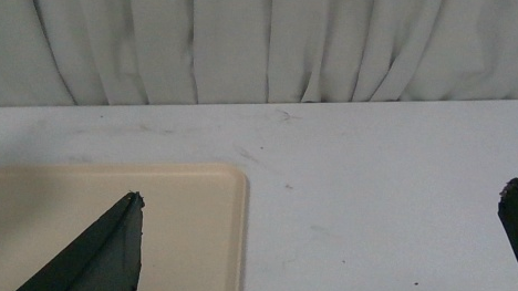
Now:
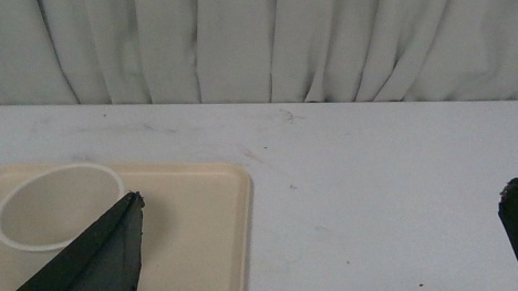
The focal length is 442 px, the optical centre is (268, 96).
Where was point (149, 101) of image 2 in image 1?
[146, 102]
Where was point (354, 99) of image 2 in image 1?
[351, 98]
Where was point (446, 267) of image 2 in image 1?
[442, 265]
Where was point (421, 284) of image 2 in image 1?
[416, 283]
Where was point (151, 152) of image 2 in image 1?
[148, 152]
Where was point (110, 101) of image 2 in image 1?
[106, 102]
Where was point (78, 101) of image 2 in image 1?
[74, 102]
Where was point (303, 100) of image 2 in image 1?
[300, 100]
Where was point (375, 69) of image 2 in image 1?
[371, 68]
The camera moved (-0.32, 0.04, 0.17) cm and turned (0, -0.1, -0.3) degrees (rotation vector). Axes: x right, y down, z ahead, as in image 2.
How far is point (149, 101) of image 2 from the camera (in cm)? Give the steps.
Same point in image 1: (146, 102)
Lens distortion: small
Without the rotation = (146, 102) rotated by (0, 0.1, 0.3) degrees = (147, 101)
Disparity in x = 147 - 149 = -2 px, too small to triangulate
Depth by eye ≈ 63.2 cm
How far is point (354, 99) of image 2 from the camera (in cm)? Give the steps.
Same point in image 1: (351, 98)
Lens distortion: small
Without the rotation = (351, 98) rotated by (0, 0.1, 0.3) degrees = (352, 98)
Disparity in x = 352 - 354 = -2 px, too small to triangulate
Depth by eye ≈ 63.3 cm
